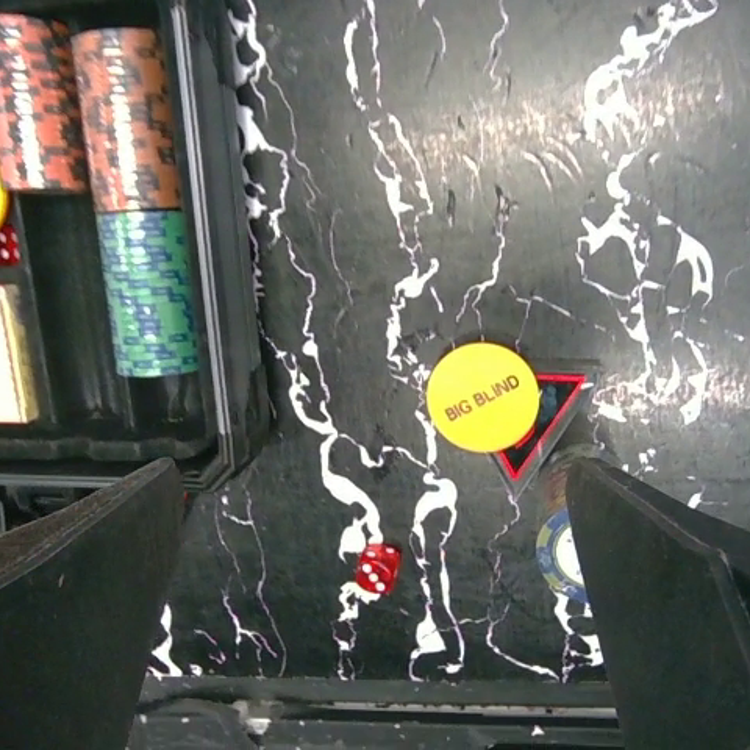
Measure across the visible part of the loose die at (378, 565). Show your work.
Actual span ≈ 2.4 cm
Endpoints: (371, 593), (384, 545)
Span in the image = √((384 − 371)² + (593 − 545)²) = 50 px
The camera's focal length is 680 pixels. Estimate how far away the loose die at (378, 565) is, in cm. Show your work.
Depth = focal length × actual span ÷ span in the image = 680 × 2.4 ÷ 50 = 32.6 cm
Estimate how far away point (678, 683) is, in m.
0.093
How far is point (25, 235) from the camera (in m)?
0.308
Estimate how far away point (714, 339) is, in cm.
27.8
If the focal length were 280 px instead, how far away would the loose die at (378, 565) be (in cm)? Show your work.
Depth = focal length × actual span ÷ span in the image = 280 × 2.4 ÷ 50 = 13.4 cm
